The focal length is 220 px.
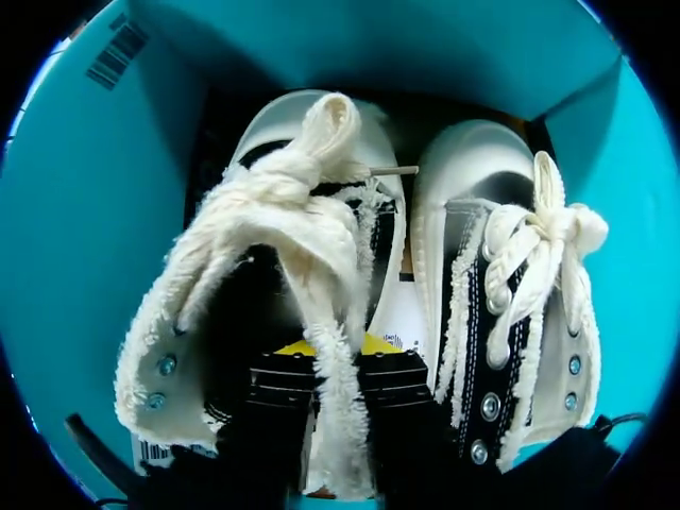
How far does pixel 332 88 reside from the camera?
0.134 m

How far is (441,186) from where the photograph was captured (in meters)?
0.096

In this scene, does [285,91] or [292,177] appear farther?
[285,91]

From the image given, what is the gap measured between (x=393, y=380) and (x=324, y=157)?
3.23 inches

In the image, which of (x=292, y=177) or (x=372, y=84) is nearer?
(x=292, y=177)

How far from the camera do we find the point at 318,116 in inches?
2.66

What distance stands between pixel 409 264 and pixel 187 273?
0.385 feet

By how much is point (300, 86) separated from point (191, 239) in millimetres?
141

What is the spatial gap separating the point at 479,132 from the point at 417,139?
54 mm

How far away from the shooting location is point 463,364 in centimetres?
7.1

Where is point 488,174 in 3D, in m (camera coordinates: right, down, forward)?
(0.067, -0.036, 0.082)

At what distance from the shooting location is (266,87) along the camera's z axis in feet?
0.414

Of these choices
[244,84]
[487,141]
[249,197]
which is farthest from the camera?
[244,84]

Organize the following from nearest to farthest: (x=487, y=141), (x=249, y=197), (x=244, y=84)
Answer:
1. (x=249, y=197)
2. (x=487, y=141)
3. (x=244, y=84)

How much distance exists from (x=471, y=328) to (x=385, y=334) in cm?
6.9

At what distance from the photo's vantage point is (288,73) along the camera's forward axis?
11.4 cm

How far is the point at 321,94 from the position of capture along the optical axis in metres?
0.085

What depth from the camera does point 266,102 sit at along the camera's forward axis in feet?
0.449

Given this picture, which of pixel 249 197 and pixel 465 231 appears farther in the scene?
pixel 465 231

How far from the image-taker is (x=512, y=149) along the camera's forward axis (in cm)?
7.9

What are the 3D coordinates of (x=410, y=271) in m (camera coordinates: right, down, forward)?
(0.043, 0.011, 0.133)

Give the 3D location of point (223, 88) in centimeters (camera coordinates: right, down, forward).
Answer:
(-8.9, -12.4, 11.7)

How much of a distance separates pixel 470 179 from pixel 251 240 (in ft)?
0.304
